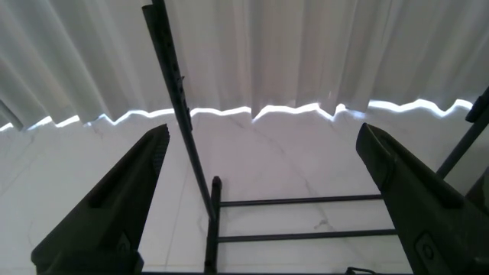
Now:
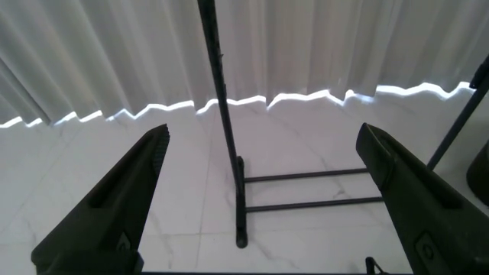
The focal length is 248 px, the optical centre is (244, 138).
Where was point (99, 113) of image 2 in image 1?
[76, 118]
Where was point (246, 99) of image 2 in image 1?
[231, 110]
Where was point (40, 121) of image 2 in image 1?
[10, 126]
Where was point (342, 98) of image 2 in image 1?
[332, 113]
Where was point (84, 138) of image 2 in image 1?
[57, 147]
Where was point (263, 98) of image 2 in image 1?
[249, 110]
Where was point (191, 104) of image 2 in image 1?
[172, 112]
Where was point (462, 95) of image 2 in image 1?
[458, 113]
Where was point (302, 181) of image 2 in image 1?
[282, 207]
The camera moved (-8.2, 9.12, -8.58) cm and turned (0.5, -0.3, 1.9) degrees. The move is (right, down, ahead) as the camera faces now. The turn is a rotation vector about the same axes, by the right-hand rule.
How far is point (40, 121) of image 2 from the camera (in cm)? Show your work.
Match in image 1: (10, 126)
Lens distortion: too large to triangulate
Depth by eye ≈ 153.5 cm
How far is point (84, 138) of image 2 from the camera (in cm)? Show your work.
Match in image 1: (57, 147)
Lens distortion: too large to triangulate
Depth by eye ≈ 140.7 cm
